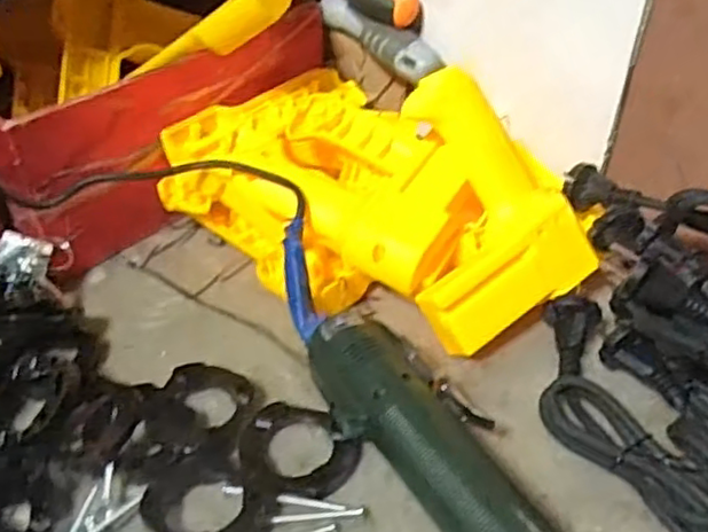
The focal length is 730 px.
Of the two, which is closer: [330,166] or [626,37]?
[626,37]

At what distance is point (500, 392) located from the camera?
0.415 meters

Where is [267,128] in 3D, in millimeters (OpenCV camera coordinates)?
(-63, -100, 534)

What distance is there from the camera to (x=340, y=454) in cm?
37.8

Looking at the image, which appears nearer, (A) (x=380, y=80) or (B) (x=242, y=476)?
(B) (x=242, y=476)

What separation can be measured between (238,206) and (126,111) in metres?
0.095

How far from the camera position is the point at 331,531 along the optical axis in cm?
35.0

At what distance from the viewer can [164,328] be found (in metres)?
0.462

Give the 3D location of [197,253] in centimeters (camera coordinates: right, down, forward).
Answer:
(-11.0, -0.8, 51.8)

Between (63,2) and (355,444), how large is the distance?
14.54 inches

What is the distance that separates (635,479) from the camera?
0.354 meters

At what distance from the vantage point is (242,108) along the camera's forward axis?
0.532m

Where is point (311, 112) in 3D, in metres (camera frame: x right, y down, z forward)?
(-0.030, -0.106, 0.511)

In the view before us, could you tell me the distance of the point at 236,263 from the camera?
19.83 inches

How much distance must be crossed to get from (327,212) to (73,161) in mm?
163

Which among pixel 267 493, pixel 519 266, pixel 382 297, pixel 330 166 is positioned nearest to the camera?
pixel 267 493

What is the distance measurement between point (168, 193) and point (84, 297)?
0.297ft

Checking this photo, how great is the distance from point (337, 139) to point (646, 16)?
0.686 ft

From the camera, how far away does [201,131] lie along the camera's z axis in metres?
0.519

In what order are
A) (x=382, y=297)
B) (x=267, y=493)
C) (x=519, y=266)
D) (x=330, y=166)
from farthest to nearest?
1. (x=330, y=166)
2. (x=382, y=297)
3. (x=519, y=266)
4. (x=267, y=493)

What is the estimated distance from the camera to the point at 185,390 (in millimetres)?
411

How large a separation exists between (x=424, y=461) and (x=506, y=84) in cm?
30.2

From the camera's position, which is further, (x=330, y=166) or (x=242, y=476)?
(x=330, y=166)
